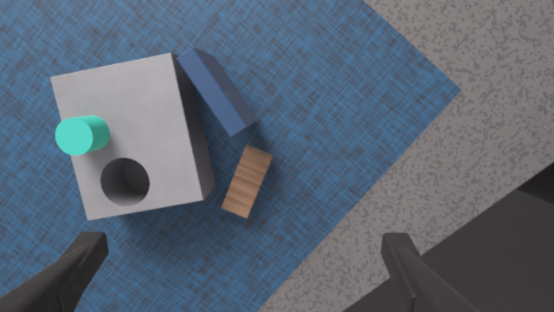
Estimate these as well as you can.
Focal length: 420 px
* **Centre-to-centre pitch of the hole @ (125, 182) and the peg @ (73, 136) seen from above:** 0.043 m
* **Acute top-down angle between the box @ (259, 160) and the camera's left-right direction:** 68 deg
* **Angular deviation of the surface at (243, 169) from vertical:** 90 deg
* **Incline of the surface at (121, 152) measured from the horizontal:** 0 deg
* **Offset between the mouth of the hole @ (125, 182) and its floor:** 0.045 m
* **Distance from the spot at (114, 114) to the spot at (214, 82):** 0.089 m
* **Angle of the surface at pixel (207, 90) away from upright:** 90 deg
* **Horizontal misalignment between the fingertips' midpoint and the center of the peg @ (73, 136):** 0.133 m
